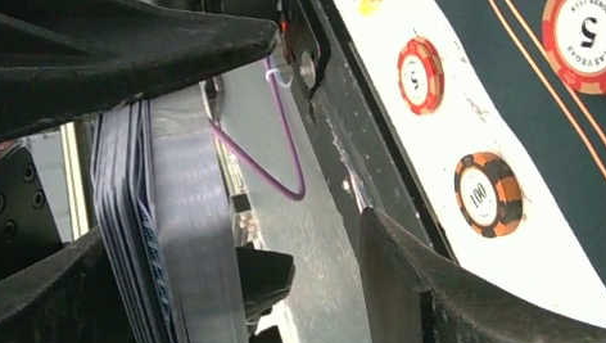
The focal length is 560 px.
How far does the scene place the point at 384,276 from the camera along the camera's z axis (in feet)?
0.356

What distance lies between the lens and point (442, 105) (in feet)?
0.962

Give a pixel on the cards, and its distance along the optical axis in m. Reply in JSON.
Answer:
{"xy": [168, 274], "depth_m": 0.083}

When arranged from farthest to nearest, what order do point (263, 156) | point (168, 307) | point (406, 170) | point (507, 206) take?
point (263, 156)
point (406, 170)
point (507, 206)
point (168, 307)

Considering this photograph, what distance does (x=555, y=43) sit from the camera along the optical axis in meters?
0.192

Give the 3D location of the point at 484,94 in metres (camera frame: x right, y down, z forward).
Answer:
(0.082, -0.035, 0.255)

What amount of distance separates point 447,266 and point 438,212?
22.7 centimetres

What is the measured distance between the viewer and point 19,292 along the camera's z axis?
0.087 metres

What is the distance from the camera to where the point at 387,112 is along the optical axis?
377mm

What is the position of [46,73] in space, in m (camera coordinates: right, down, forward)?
(-0.046, -0.018, 0.097)

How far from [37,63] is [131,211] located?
4.6 cm

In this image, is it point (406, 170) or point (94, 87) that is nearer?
point (94, 87)

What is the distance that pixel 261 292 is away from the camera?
154mm

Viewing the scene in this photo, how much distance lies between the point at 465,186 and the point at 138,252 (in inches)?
8.26

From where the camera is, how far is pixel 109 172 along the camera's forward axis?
91mm

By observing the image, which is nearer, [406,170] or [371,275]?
[371,275]

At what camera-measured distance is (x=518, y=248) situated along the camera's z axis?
0.850 ft

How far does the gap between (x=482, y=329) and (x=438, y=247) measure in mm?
274
